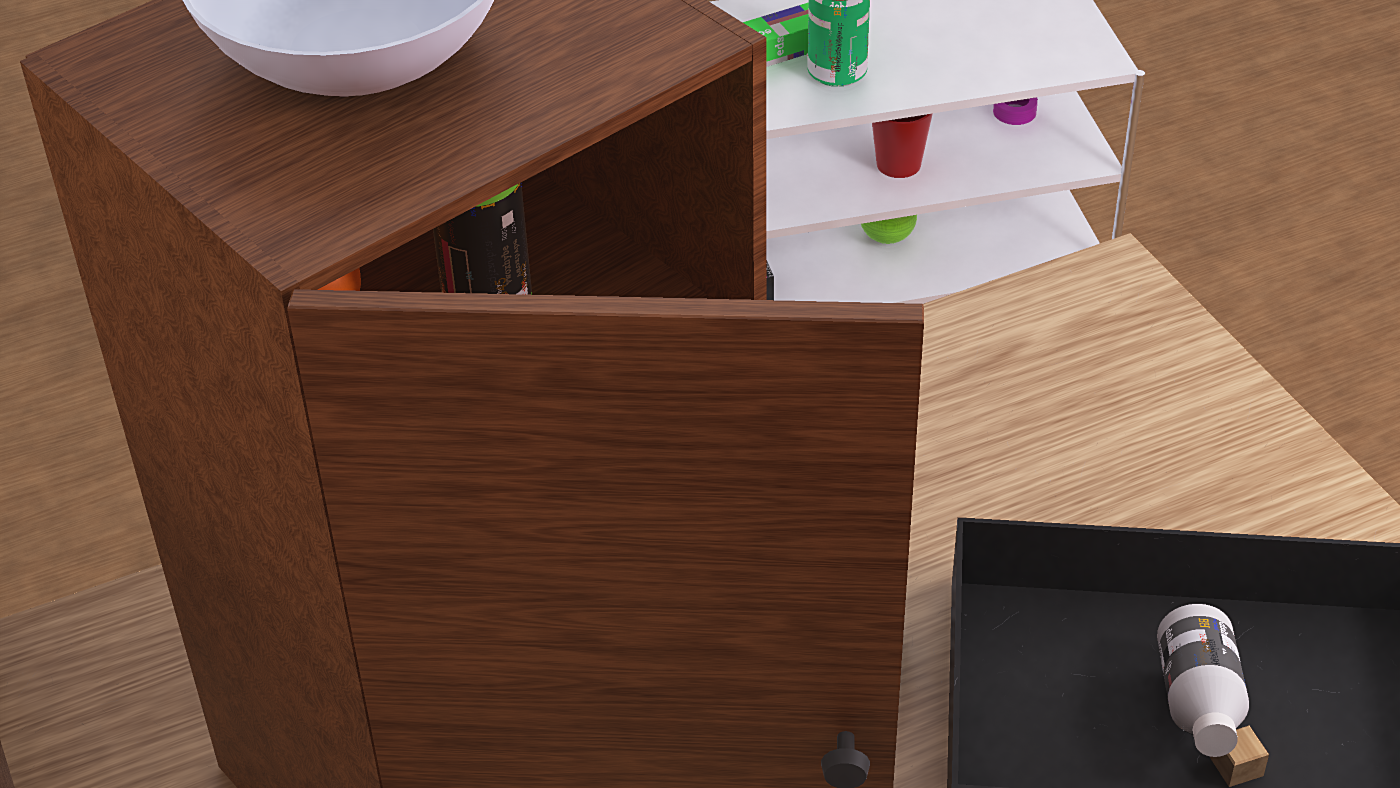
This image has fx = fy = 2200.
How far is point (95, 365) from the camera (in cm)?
319.2
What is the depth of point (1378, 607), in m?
1.73
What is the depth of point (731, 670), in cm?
122.6
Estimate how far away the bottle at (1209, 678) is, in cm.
157.9
